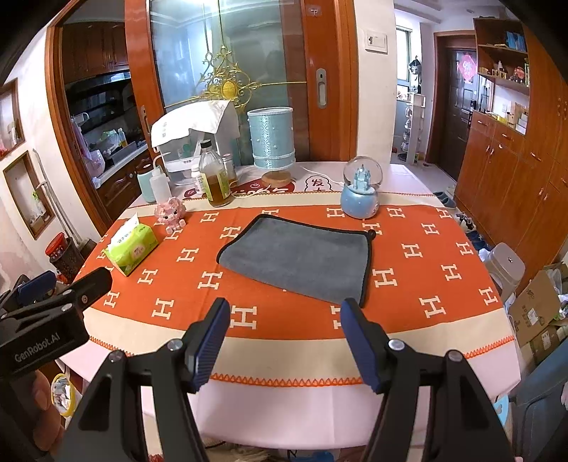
How long is the grey towel in reality?
1: 28.5 in 2: 18.3 in 3: 11.7 in 4: 44.6 in

3: 11.7 in

The blue snow globe is how far from the camera?
1: 11.4 in 2: 18.8 in

2: 18.8 in

From where this photo was taken, how far away is the grey towel?
1: 31.5 in 2: 16.6 in

2: 16.6 in

